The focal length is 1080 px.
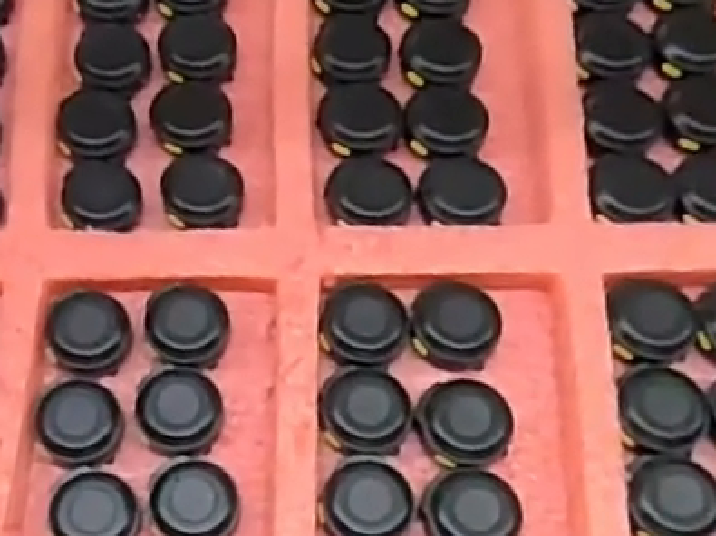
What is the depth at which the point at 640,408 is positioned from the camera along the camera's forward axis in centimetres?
37.1

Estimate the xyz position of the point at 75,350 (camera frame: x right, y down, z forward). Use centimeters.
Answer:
(-9.6, 2.8, 35.6)

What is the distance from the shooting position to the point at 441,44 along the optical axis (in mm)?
435

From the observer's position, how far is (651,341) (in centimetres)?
38.4

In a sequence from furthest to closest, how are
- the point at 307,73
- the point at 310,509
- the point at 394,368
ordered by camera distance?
the point at 307,73 > the point at 394,368 > the point at 310,509

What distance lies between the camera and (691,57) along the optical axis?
1.446 ft

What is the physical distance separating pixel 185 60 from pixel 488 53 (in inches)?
4.54

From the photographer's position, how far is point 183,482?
1.115 ft

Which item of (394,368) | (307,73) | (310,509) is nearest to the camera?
(310,509)

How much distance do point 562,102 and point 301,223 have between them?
4.27 inches

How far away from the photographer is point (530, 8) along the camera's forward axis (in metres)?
0.443

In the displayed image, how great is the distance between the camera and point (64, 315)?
1.188 feet

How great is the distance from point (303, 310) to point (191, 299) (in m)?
0.039

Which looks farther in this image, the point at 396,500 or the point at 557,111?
the point at 557,111

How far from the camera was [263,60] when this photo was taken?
1.381 feet

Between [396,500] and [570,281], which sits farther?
[570,281]

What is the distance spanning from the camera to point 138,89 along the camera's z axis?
1.349 feet

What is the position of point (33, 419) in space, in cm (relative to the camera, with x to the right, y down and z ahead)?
(-10.8, 5.0, 34.5)

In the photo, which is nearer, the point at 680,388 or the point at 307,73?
the point at 680,388

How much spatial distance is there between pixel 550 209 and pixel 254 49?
0.412ft

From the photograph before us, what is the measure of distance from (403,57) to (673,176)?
4.20 inches

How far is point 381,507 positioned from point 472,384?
53mm

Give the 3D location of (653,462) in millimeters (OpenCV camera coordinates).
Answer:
(92, 63, 364)
